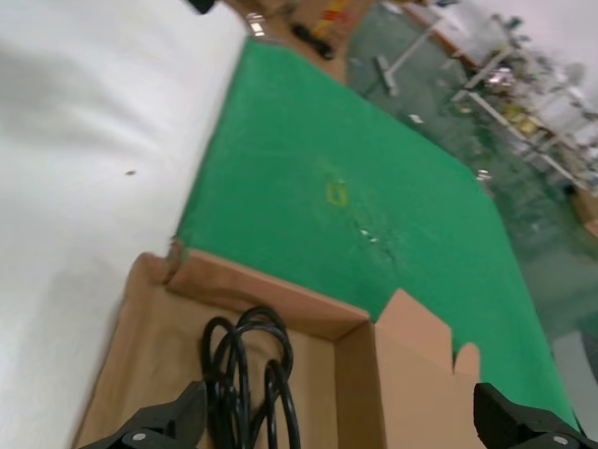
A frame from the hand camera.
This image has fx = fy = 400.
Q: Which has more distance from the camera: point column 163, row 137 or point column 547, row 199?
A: point column 547, row 199
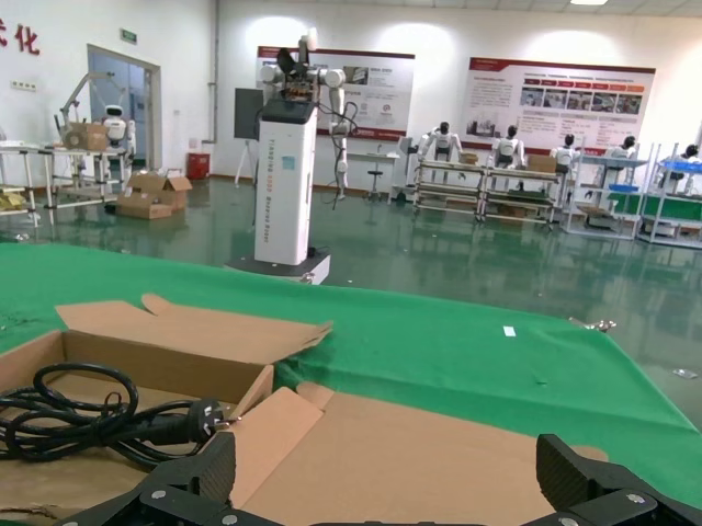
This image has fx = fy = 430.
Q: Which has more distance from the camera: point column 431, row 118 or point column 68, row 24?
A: point column 431, row 118
